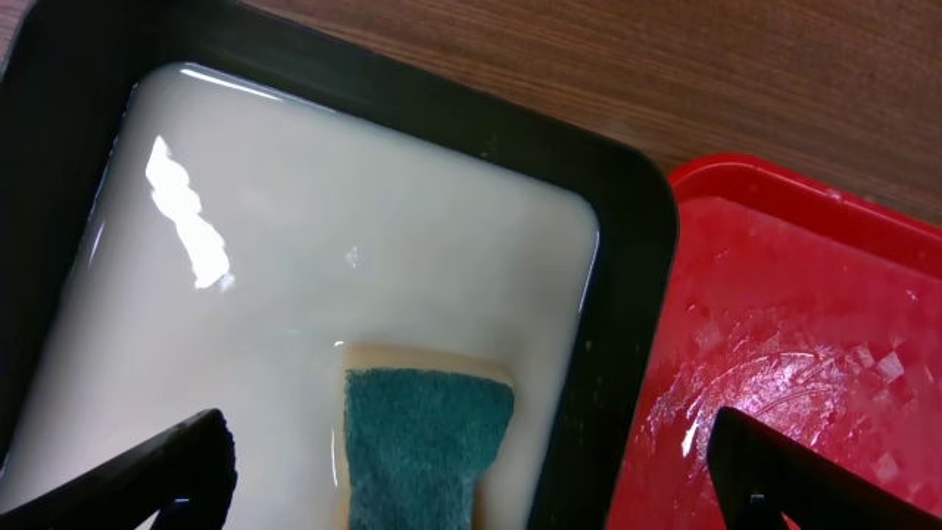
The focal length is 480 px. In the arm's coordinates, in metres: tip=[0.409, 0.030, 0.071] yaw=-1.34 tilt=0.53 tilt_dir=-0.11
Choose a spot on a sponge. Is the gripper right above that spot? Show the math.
Sponge: pixel (427, 398)
Going straight down, the gripper lands at: (436, 384)
Error right in the image ≈ -0.003 m
Error up in the image ≈ -0.003 m
Image right, in the arm's axes = (cos(yaw), sin(yaw)) = (cos(-1.34), sin(-1.34)) = (0.229, -0.973)
Image up, in the arm's axes = (-sin(yaw), cos(yaw)) = (0.973, 0.229)
Move = error right · image right + error up · image up = -0.003 · (0.229, -0.973) + (-0.003) · (0.973, 0.229) = (-0.004, 0.002) m
Target = tip + move = (0.409, 0.030) + (-0.004, 0.002) = (0.405, 0.032) m
Distance to move = √((-0.004)² + 0.002²) = 0.004 m
Lined up (within 0.02 m)? 0.004 < 0.02, so yes
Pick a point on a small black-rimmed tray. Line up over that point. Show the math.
Small black-rimmed tray: pixel (90, 44)
Going straight down, the gripper lands at: (436, 384)
Error right in the image ≈ -0.099 m
Error up in the image ≈ 0.096 m
Image right, in the arm's axes = (cos(yaw), sin(yaw)) = (cos(-1.34), sin(-1.34)) = (0.229, -0.973)
Image up, in the arm's axes = (-sin(yaw), cos(yaw)) = (0.973, 0.229)
Move = error right · image right + error up · image up = -0.099 · (0.229, -0.973) + 0.096 · (0.973, 0.229) = (0.071, 0.118) m
Target = tip + move = (0.409, 0.030) + (0.071, 0.118) = (0.480, 0.148) m
Distance to move = √(0.071² + 0.118²) = 0.138 m
Lined up already (within 0.02 m)? 0.138 ≥ 0.02, so no
